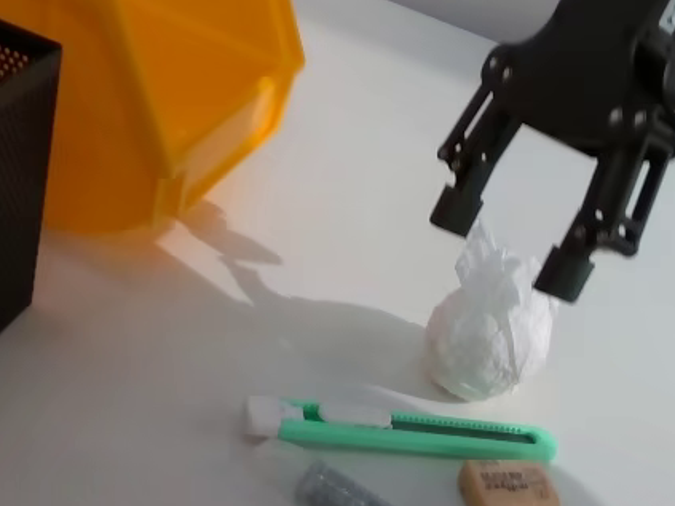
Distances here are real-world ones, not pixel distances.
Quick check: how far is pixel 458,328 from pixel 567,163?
The straight-line distance between pixel 458,328 and pixel 567,163 is 0.276m.
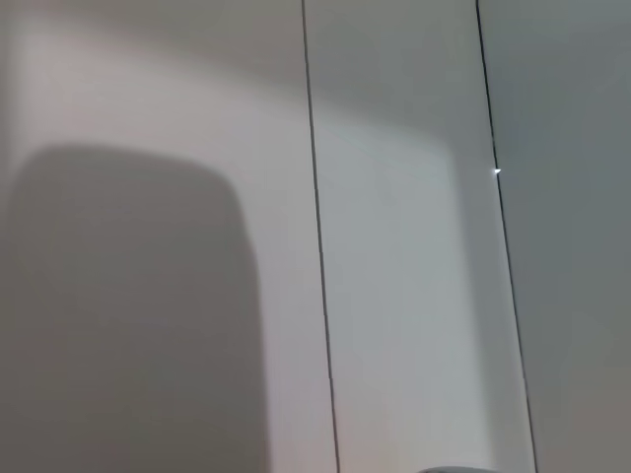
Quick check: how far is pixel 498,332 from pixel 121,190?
The straight-line distance between pixel 498,332 and pixel 121,190 is 0.600m.
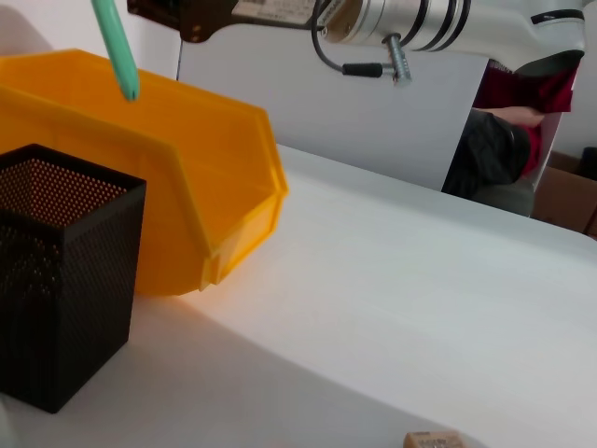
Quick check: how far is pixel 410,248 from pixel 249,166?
The straight-line distance between pixel 410,248 and pixel 249,166 is 0.199m.
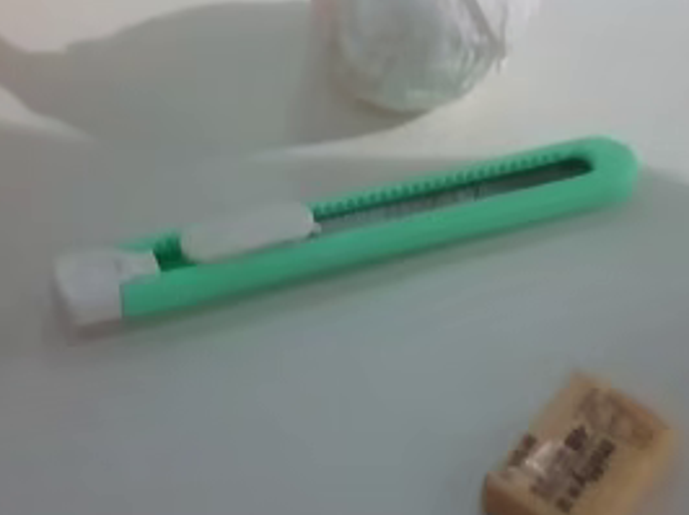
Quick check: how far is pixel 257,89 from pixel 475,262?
The straight-line distance between pixel 257,89 and pixel 475,262 is 0.070m.
